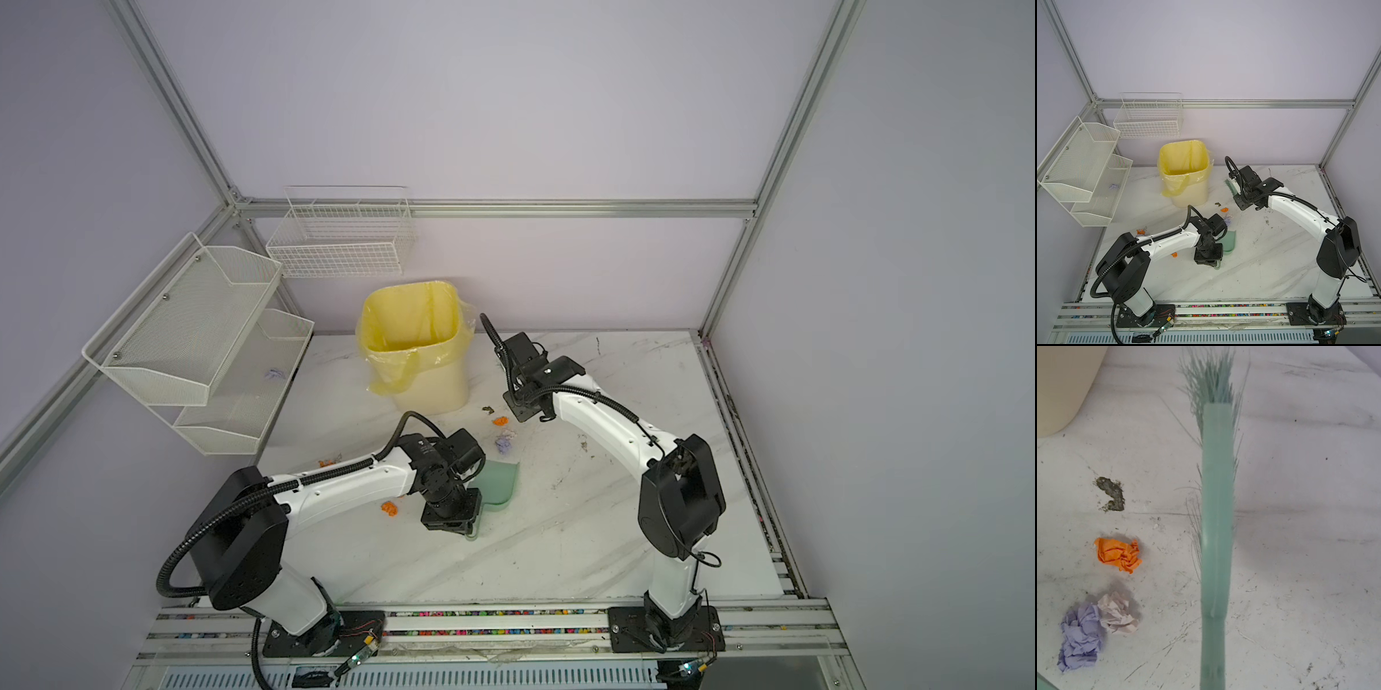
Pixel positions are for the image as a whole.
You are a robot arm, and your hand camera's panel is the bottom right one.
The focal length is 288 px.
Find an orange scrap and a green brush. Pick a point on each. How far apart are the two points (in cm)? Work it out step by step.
Orange scrap: pixel (1117, 554), depth ≈ 23.8 cm
Green brush: pixel (1216, 513), depth ≈ 8.9 cm
Difference across the image ≈ 7.8 cm
Depth difference = 23.8 - 8.9 = 14.9 cm
Distance = sqrt(difference across the image^2 + depth difference^2) = sqrt(7.8^2 + 14.9^2) = 16.8 cm
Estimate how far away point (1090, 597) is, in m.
0.24
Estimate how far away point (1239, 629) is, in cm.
26.5
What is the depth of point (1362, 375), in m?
0.32
